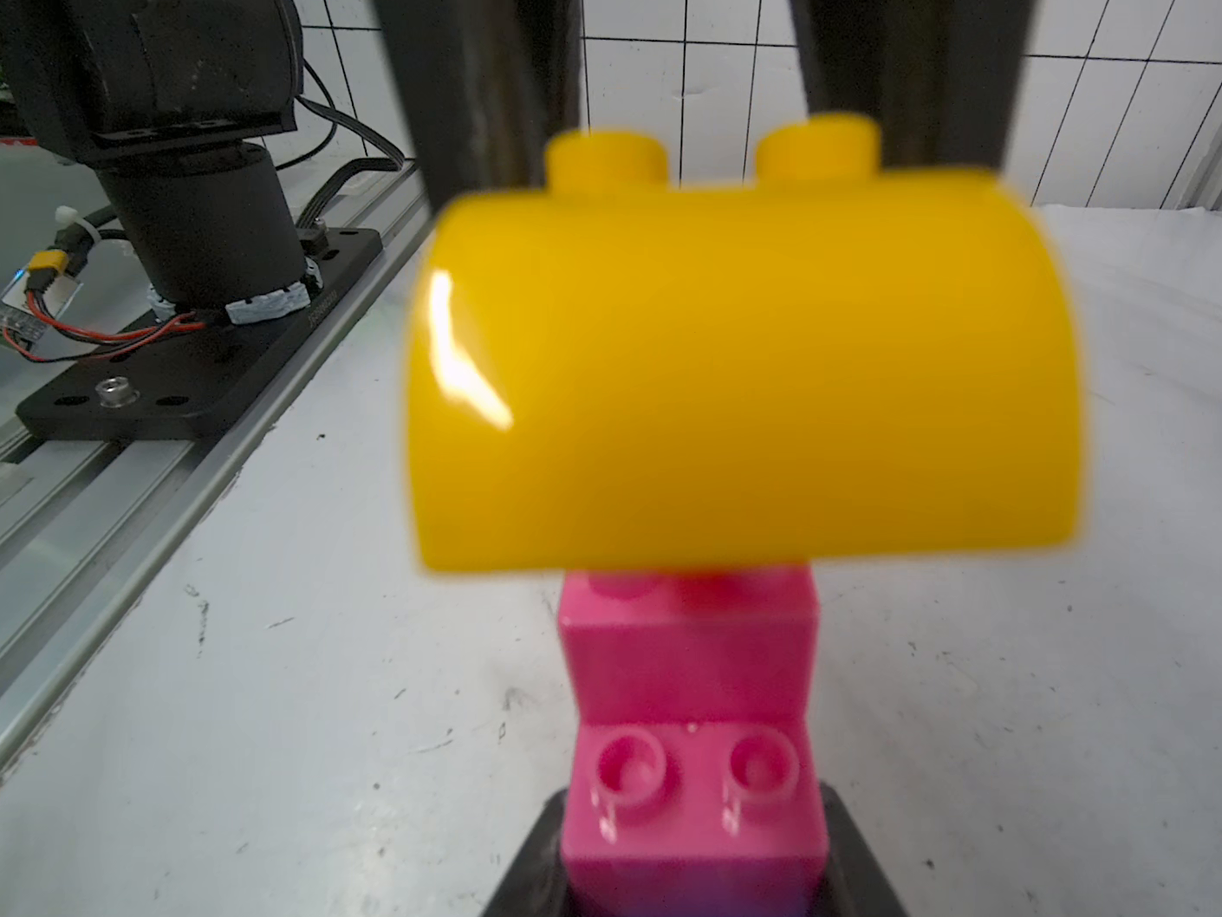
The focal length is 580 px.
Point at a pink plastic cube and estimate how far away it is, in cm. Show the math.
Location: (692, 818)
Edges: (564, 825), (823, 819)
Size in the image = sqrt((823 - 564)^2 + (825 - 819)^2) = 259 px
Actual size: about 3.4 cm
Distance = focal length * actual size / size in the image = 580 * 3.4 / 259 = 7.6 cm
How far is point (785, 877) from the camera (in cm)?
7.3
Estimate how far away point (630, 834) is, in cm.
7.5
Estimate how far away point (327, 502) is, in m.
0.197
